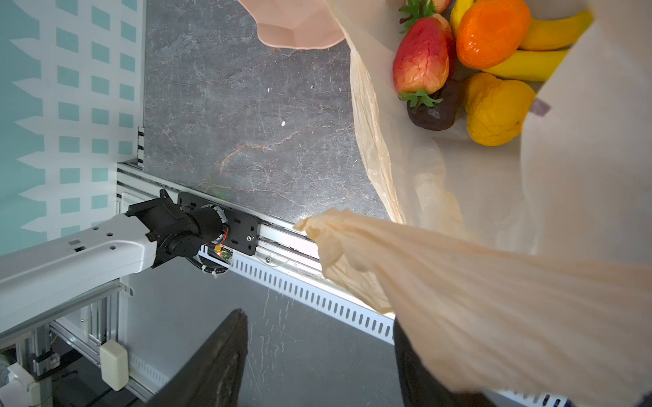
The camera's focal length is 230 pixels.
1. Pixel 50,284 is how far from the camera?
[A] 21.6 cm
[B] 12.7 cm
[A] 21.6 cm
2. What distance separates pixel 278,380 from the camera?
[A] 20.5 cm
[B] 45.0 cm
[B] 45.0 cm
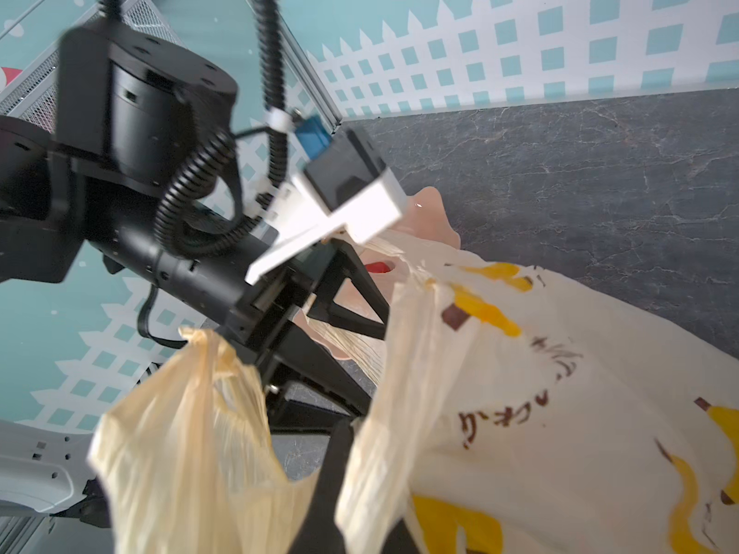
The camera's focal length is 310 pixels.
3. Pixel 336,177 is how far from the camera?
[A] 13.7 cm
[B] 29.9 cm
[A] 13.7 cm
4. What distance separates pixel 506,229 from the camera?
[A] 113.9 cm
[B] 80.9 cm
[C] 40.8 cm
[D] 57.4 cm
[C] 40.8 cm
